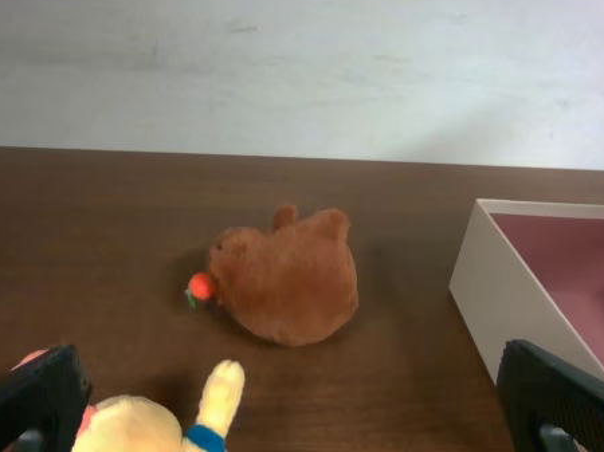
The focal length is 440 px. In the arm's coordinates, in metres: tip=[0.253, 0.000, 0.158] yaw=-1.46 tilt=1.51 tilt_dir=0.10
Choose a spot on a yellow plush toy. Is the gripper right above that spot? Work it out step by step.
Yellow plush toy: pixel (132, 425)
Where the gripper would land: below the image
Offset right in the image ≈ -0.067 m
Offset up in the image ≈ 0.058 m
Image right, in the arm's axes = (cos(yaw), sin(yaw)) = (cos(-1.46), sin(-1.46)) = (0.111, -0.994)
Image up, in the arm's axes = (-sin(yaw), cos(yaw)) = (0.994, 0.111)
Move = offset right · image right + offset up · image up = -0.067 · (0.111, -0.994) + 0.058 · (0.994, 0.111) = (0.050, 0.073) m
New position = tip + move = (0.253, 0.000) + (0.050, 0.073) = (0.303, 0.073) m
Length of the move = √(0.050² + 0.073²) = 0.088 m
Lined up (within 0.02 m)? 0.088 ≥ 0.02, so no
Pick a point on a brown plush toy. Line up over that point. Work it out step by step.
Brown plush toy: pixel (282, 278)
Where the gripper would land: below the image
Offset right in the image ≈ -0.001 m
Offset up in the image ≈ 0.170 m
Image right, in the arm's axes = (cos(yaw), sin(yaw)) = (cos(-1.46), sin(-1.46)) = (0.111, -0.994)
Image up, in the arm's axes = (-sin(yaw), cos(yaw)) = (0.994, 0.111)
Move = offset right · image right + offset up · image up = -0.001 · (0.111, -0.994) + 0.170 · (0.994, 0.111) = (0.169, 0.020) m
New position = tip + move = (0.253, 0.000) + (0.169, 0.020) = (0.422, 0.020) m
Length of the move = √(0.169² + 0.020²) = 0.170 m
Already lined up (within 0.02 m)? 0.170 ≥ 0.02, so no
